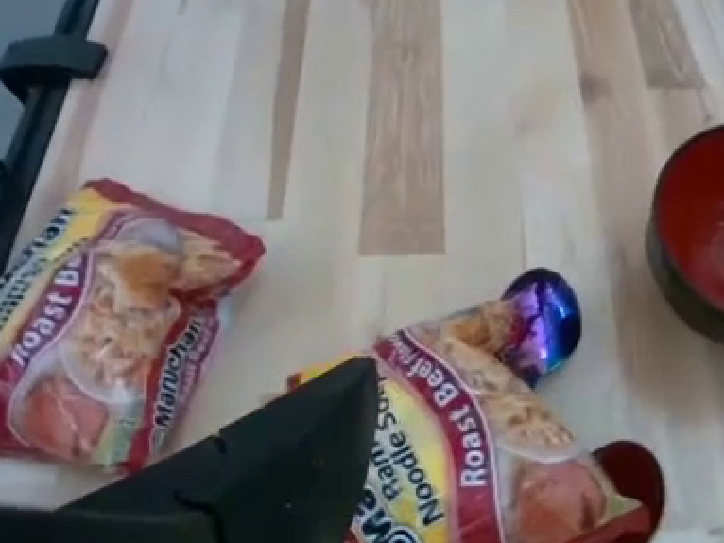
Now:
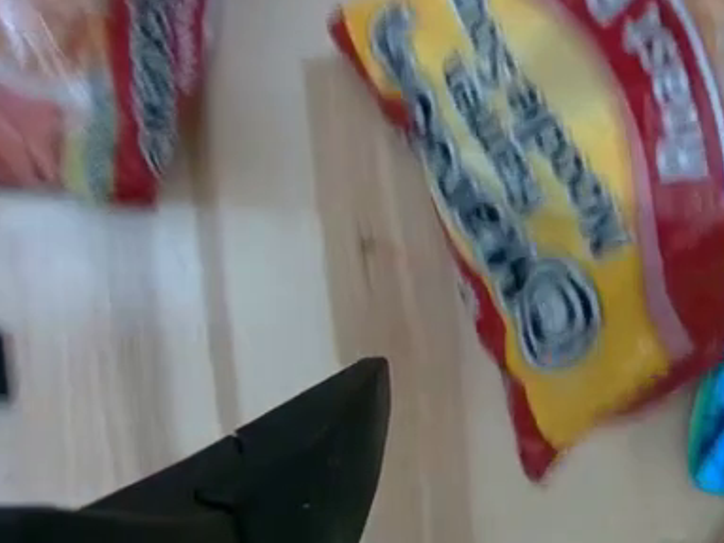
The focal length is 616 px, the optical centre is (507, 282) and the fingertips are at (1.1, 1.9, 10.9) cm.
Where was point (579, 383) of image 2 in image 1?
out of view
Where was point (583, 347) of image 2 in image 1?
out of view
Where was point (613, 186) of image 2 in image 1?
[438, 489]
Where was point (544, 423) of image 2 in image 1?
out of view
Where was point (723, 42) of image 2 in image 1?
[496, 423]
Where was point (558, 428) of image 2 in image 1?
out of view
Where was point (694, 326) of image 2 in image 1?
out of view
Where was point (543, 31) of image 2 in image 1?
[411, 406]
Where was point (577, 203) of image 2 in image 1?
[418, 496]
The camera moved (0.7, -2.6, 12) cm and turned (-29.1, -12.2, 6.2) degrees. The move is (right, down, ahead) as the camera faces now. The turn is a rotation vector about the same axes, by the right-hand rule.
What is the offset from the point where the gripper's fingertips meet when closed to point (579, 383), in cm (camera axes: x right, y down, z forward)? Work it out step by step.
Match in image 1: out of view, so can't triangulate
Estimated depth ≈ 12.7 cm
Right of the camera = (x − centre x) × depth / focal length = (579 − 507) × 12.7 / 616 = 1.5 cm
Down from the camera = (y − centre y) × depth / focal length = (383 − 282) × 12.7 / 616 = 2.1 cm
Offset = (right, down, depth) − fingertips = (1.5, 2.1, 12.7) − (1.1, 1.9, 10.9) = (0.4, 0.2, 1.8) cm
Between the fingers? no
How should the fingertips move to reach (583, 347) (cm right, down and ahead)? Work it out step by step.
Match in image 1: out of view, so can't triangulate
Estimated depth ≈ 12.3 cm
Right of the camera = (x − centre x) × depth / focal length = (583 − 507) × 12.3 / 616 = 1.5 cm
Down from the camera = (y − centre y) × depth / focal length = (347 − 282) × 12.3 / 616 = 1.3 cm
Offset = (right, down, depth) − fingertips = (1.5, 1.3, 12.3) − (1.1, 1.9, 10.9) = (0.4, -0.6, 1.4) cm
Between the fingers? maybe
